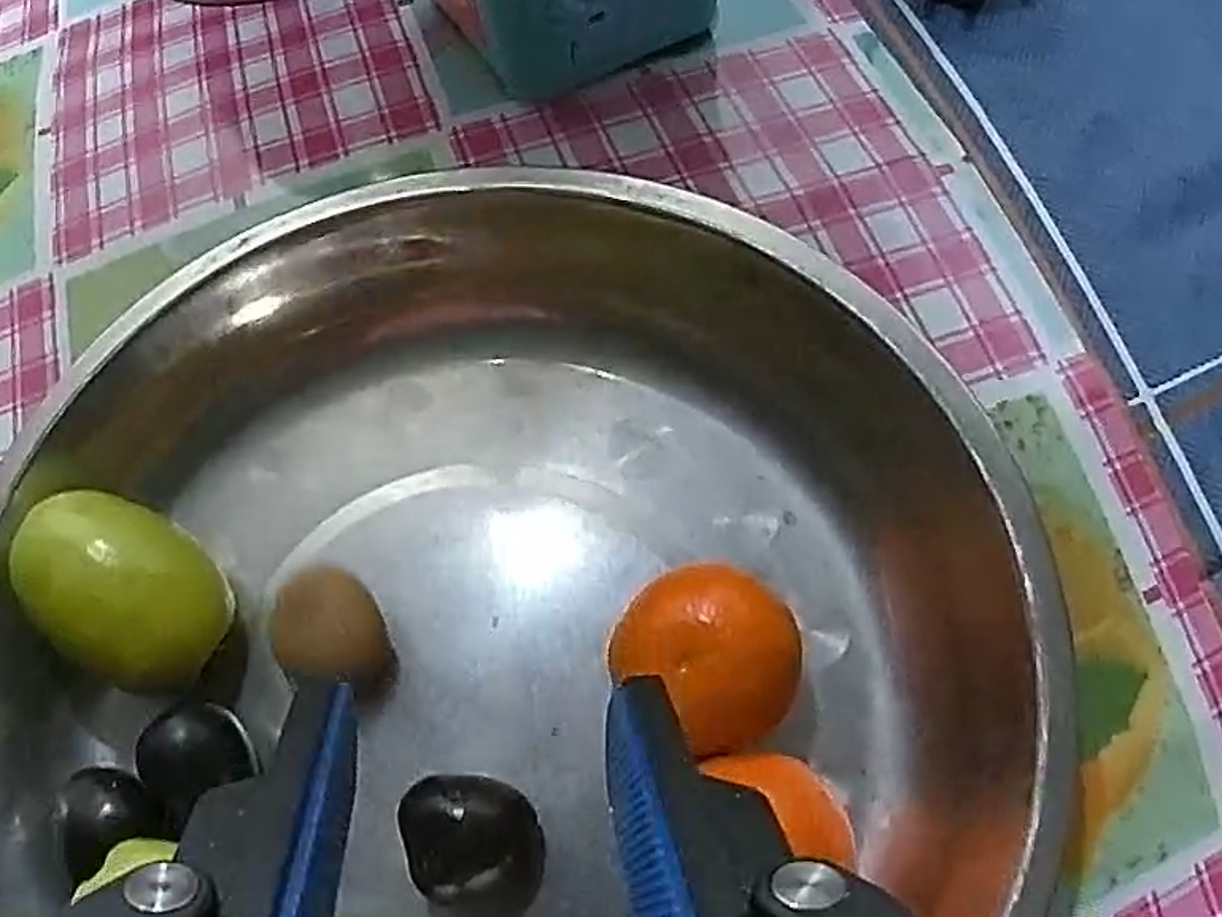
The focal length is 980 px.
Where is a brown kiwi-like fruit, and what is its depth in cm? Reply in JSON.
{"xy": [331, 636], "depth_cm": 20.3}
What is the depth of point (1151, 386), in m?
0.20
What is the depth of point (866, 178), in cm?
23.9
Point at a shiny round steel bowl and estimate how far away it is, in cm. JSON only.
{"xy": [507, 399], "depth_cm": 22.9}
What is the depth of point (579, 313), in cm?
22.4
